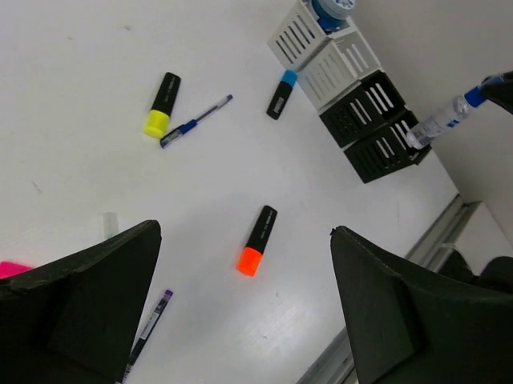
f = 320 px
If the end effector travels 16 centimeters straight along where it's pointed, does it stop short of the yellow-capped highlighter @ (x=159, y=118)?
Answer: yes
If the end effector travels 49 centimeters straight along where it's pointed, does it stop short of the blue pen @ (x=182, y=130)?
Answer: no
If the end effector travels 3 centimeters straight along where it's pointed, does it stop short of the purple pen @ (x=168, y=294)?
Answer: yes
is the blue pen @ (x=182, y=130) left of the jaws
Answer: yes
